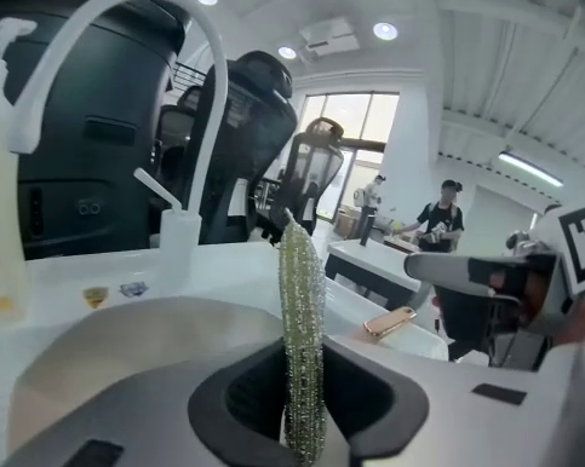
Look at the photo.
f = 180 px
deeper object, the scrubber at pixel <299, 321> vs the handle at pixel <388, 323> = the handle
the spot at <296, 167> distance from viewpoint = 1062 millimetres
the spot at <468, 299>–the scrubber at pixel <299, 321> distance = 158 millimetres
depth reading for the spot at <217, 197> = 683 millimetres
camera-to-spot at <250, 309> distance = 250 millimetres
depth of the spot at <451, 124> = 2073 millimetres
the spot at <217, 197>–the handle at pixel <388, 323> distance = 682 millimetres
